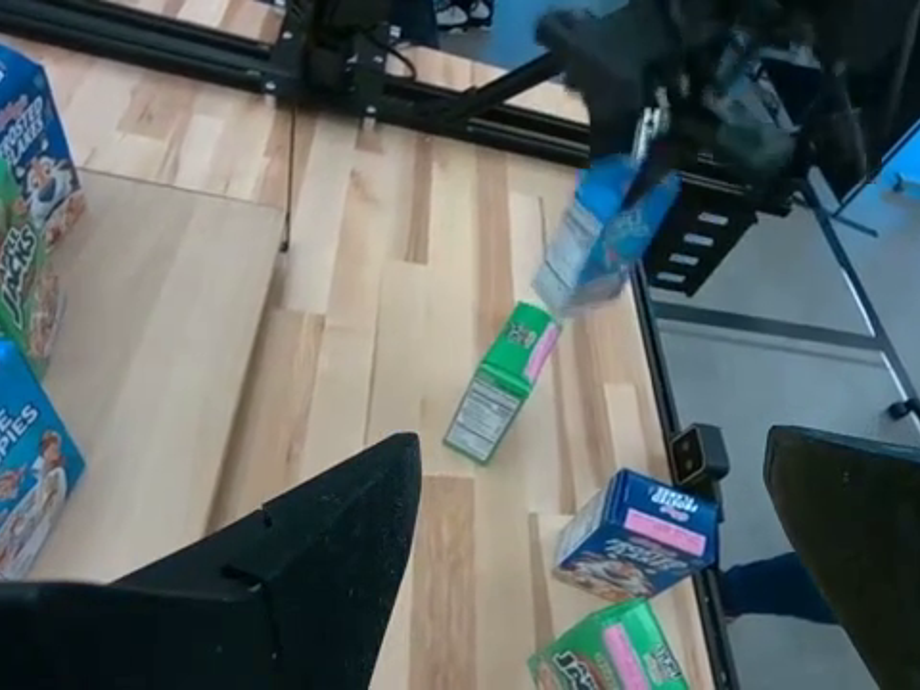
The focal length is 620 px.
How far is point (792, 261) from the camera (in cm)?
251.9
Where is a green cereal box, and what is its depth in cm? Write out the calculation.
Location: (501, 384)
Opposite edges: (478, 368), (528, 396)
Apparent size = √((528 − 478)² + (396 − 368)²) = 57 px
Actual size ≈ 3.9 cm
Distance from the camera = focal length × actual size ÷ apparent size = 620 × 3.9 ÷ 57 = 42.4 cm
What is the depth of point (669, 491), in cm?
41.0
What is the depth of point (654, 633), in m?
0.350
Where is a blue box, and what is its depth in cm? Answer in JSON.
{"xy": [637, 539], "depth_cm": 40.4}
